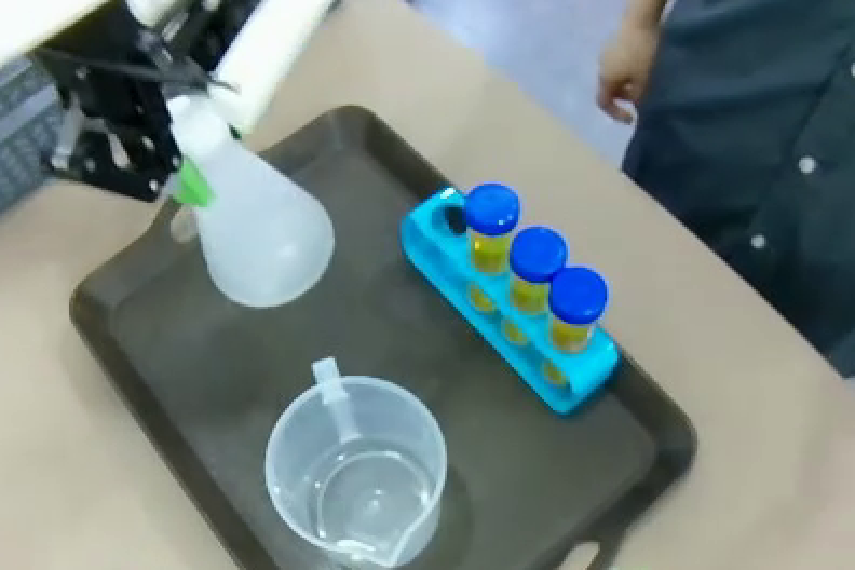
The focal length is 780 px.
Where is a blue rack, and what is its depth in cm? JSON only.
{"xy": [435, 249], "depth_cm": 54.2}
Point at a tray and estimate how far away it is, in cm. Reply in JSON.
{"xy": [545, 482], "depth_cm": 50.8}
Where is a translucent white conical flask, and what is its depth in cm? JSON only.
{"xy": [266, 238], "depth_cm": 44.3}
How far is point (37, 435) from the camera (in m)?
0.555
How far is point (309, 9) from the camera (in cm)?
24.6
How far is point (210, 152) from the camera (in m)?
0.379
